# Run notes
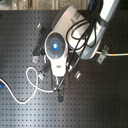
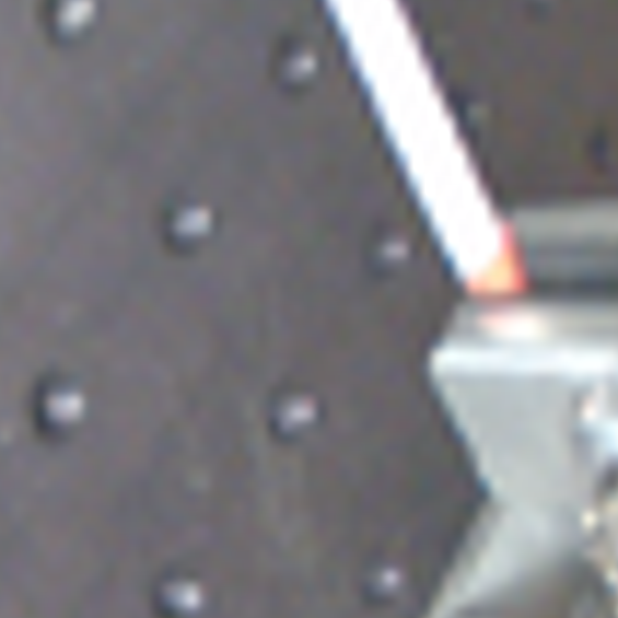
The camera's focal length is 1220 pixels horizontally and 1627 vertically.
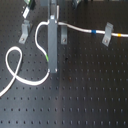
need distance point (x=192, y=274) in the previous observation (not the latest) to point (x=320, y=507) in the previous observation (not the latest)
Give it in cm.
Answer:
3.1
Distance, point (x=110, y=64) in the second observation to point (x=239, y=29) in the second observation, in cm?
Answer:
2.0
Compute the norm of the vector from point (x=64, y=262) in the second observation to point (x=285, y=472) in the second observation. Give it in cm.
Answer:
3.8
